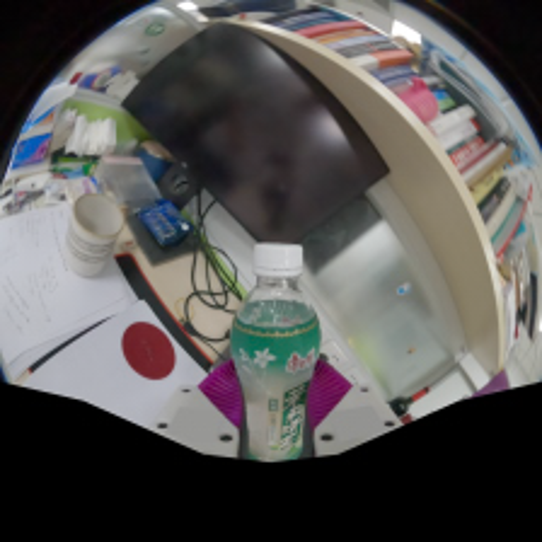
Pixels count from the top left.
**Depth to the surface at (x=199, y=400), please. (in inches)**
Around 3.3 in

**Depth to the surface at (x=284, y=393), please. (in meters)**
Around 0.107 m

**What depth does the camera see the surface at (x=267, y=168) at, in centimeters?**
Around 36.7 cm

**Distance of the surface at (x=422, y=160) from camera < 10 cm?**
No

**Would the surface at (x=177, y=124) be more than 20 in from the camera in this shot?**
No

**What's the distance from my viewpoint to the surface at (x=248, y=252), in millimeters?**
Around 508 mm

